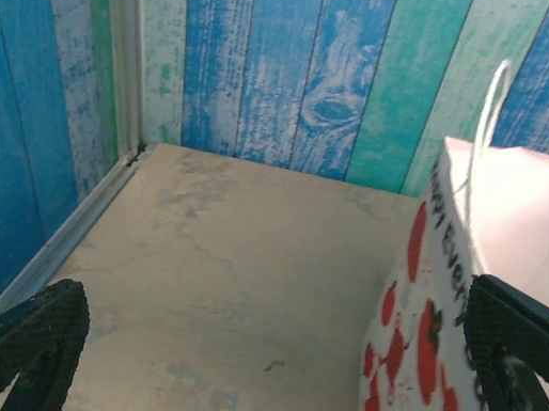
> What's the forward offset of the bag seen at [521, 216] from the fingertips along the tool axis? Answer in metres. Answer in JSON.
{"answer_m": 0.176}
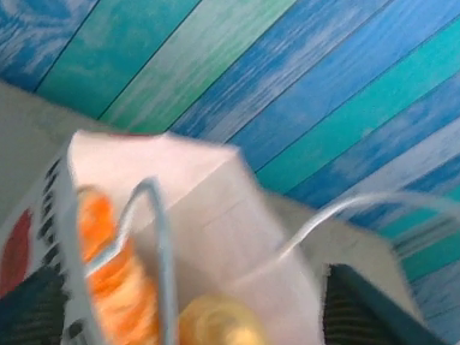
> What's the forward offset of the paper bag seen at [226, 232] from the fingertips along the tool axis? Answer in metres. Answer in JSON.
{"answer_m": 0.165}
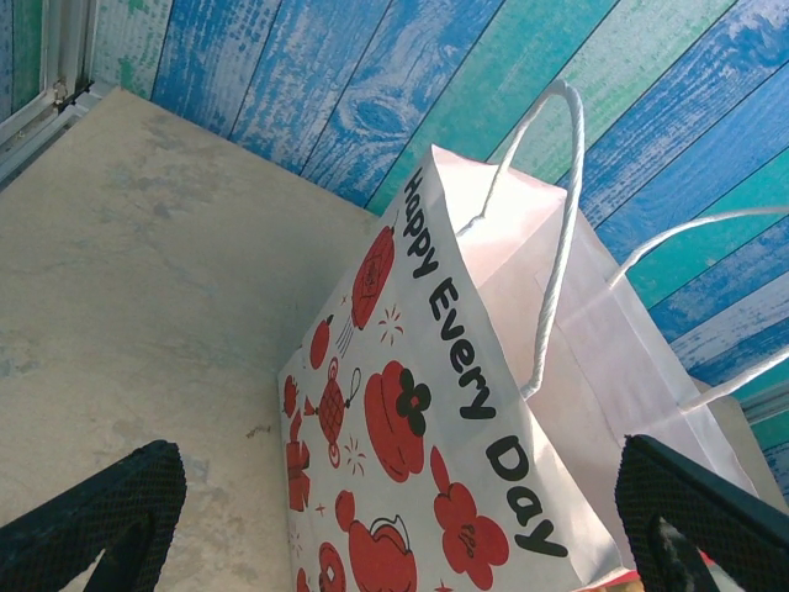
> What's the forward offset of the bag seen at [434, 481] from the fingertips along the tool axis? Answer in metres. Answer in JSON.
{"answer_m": 0.078}
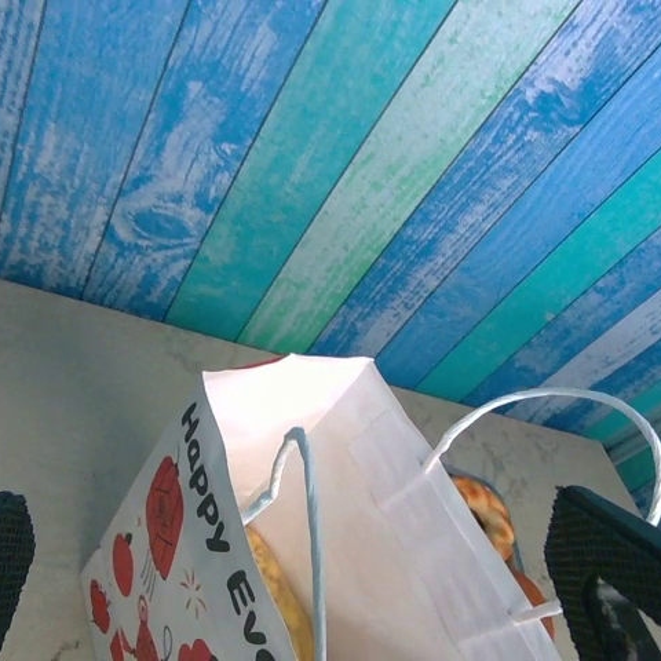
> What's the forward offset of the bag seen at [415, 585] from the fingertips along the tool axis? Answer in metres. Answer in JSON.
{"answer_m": 0.124}
